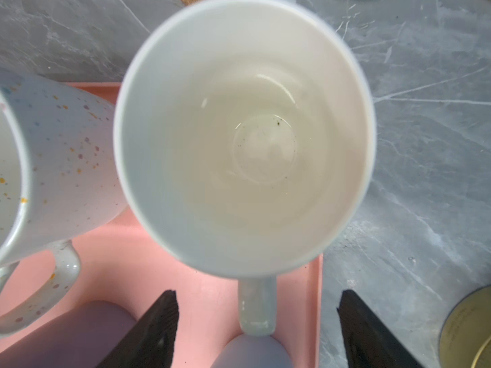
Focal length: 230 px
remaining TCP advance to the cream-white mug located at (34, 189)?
1.5 centimeters
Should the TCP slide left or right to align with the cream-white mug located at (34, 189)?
left
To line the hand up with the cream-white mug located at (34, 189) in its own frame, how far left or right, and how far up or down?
left 8.7 centimeters, up 4.2 centimeters
